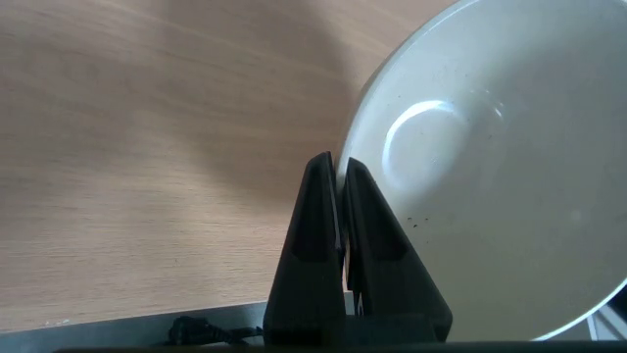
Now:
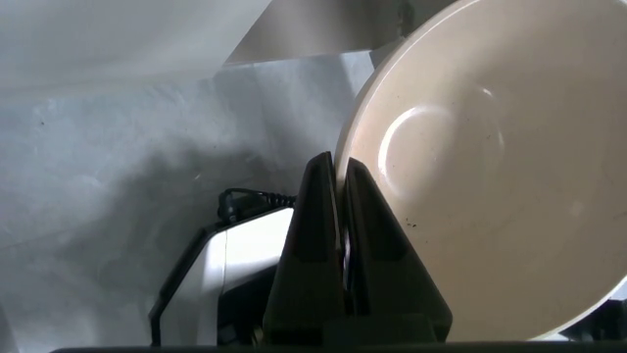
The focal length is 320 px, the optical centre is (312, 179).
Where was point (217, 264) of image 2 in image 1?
out of view
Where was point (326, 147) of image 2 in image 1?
hidden
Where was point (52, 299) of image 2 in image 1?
out of view
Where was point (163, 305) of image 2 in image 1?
out of view
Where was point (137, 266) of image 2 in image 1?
out of view
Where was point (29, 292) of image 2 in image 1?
out of view
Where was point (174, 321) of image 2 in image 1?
out of view
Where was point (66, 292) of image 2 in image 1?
out of view
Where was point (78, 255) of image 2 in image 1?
out of view
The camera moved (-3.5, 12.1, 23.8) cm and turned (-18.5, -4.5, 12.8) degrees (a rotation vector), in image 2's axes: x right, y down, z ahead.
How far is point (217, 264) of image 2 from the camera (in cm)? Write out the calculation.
Match in image 1: out of view, so can't triangulate
Depth by eye ≈ 50.0 cm
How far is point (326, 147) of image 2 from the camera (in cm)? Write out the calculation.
Match in image 1: hidden, so can't triangulate
Depth by eye ≈ 85.6 cm
